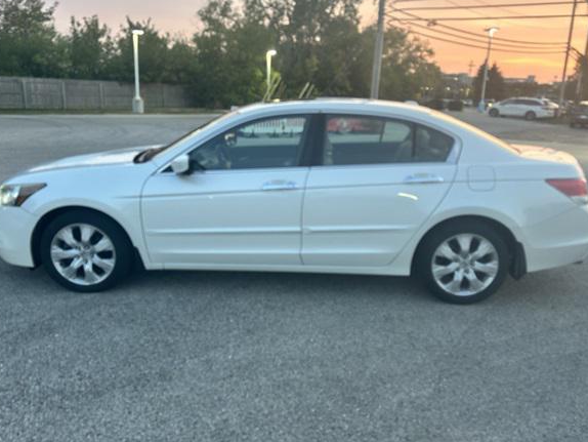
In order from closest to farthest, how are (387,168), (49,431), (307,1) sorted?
(49,431) → (387,168) → (307,1)

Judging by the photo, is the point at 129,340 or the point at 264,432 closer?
the point at 264,432

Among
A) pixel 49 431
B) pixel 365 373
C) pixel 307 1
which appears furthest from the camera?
pixel 307 1

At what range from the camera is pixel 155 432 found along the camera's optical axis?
2.58m

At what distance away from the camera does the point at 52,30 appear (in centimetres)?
3525

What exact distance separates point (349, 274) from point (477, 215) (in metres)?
1.17

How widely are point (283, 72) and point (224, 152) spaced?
154ft

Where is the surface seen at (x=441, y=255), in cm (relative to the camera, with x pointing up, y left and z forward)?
(-27, -116, 402)

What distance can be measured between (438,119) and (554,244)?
4.37 ft

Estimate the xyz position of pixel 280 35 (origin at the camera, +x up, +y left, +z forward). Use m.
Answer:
(18.98, 1.41, 51.97)

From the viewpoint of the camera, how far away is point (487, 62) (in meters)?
52.8

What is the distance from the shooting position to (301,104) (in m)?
4.16

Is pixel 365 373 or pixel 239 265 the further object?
pixel 239 265

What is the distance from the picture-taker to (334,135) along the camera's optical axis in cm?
404

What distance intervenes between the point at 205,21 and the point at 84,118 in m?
20.7

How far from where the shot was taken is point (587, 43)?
38.3 metres

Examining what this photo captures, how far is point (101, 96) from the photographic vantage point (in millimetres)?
34679

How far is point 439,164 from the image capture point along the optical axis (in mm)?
3960

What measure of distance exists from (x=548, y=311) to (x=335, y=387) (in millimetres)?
2108

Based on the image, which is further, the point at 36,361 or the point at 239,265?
the point at 239,265

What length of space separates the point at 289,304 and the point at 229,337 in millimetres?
703

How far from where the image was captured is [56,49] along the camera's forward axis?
111 feet

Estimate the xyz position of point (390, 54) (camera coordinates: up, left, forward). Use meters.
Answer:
(16.99, -9.91, 51.96)
